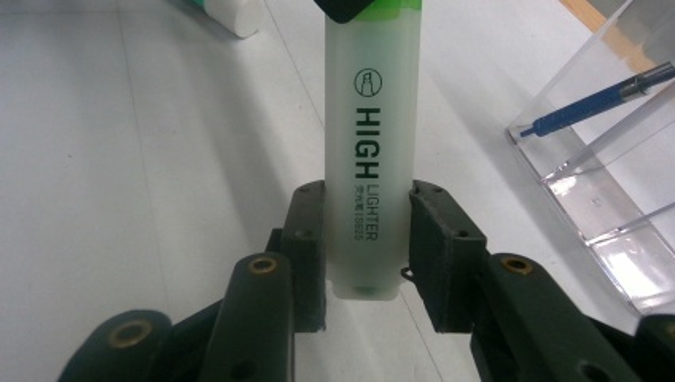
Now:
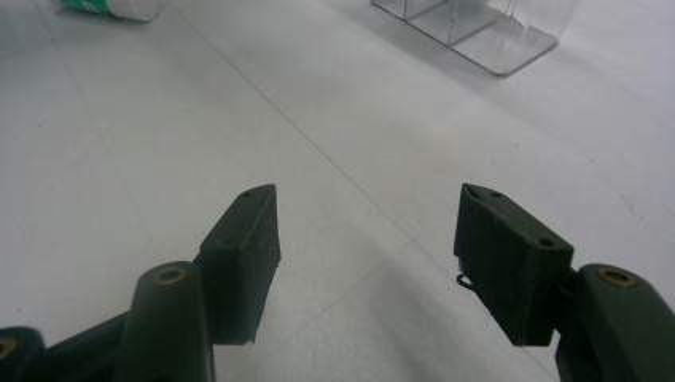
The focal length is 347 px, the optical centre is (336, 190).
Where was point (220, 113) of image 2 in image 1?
hidden
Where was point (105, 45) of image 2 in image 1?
[184, 50]
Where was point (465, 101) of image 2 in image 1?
hidden
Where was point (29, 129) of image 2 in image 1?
[54, 152]
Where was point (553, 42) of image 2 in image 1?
out of view
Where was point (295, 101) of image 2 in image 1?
hidden
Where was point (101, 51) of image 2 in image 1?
[176, 58]
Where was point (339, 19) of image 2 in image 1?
[469, 141]
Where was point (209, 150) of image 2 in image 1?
hidden
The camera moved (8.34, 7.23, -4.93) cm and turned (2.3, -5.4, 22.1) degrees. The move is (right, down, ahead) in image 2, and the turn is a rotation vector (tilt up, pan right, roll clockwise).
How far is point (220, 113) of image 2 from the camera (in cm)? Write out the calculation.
Same point in image 1: hidden, so can't triangulate
Depth ≈ 20.7 cm
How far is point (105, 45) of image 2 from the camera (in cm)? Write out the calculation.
Same point in image 1: (184, 50)
Lens distortion: small
With the camera's turn undone = (184, 50) rotated by (-2.3, 5.4, -22.1) degrees = (186, 128)
Parallax in y = 128 - 45 = 83 px
Pixels from centre = 128 - 190 = -62 px
Depth = (focal length × move down - pixels from centre × move ahead) / parallax = (347 × 7.23 - (-62) × (-4.93)) / 83 = (2508.81 - 305.66) / 83 = 2203.15 / 83 = 26.5 cm
